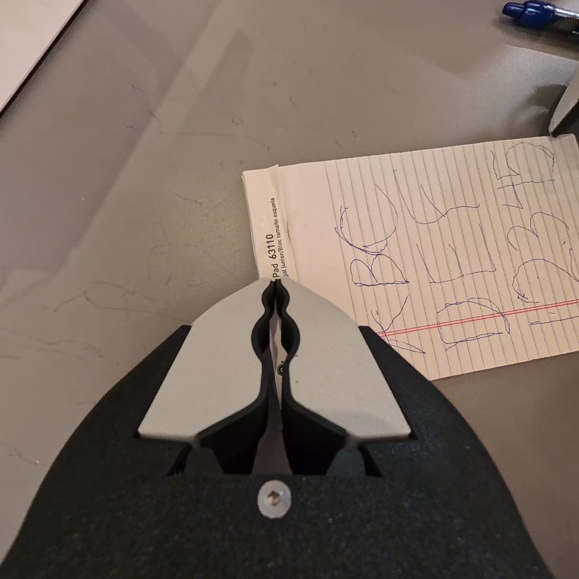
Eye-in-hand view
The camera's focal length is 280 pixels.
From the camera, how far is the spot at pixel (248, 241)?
Estimated at 153 millimetres.
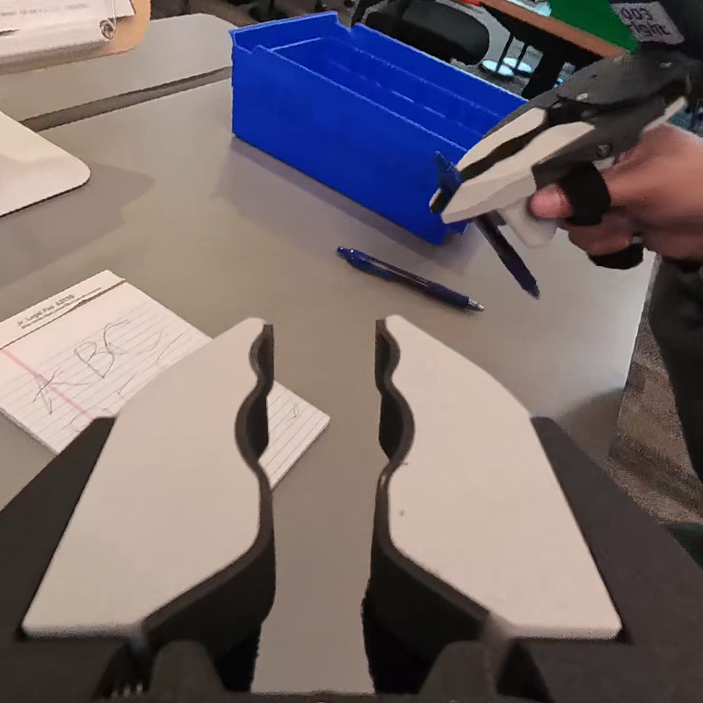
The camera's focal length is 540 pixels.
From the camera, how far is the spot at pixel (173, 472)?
Estimated at 81 millimetres.
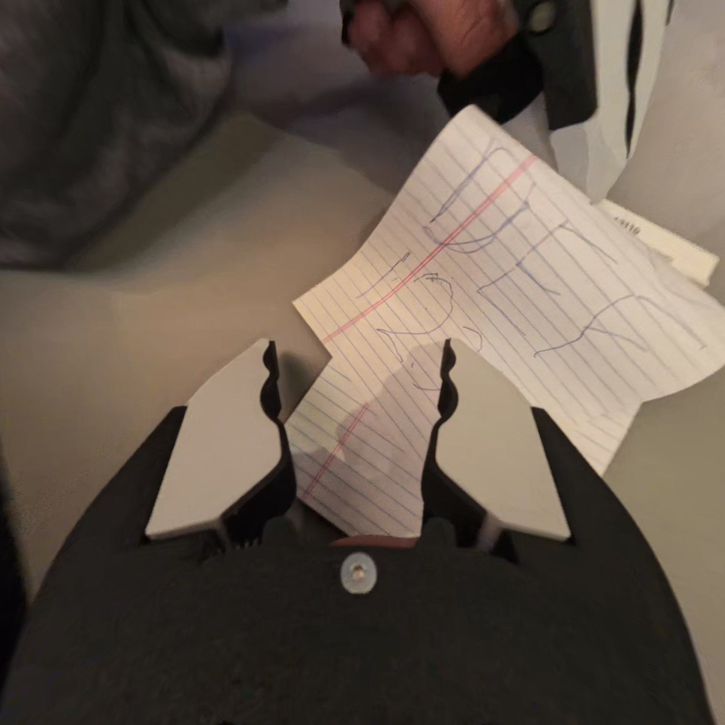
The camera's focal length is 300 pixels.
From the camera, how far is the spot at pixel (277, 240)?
Estimated at 162 millimetres.
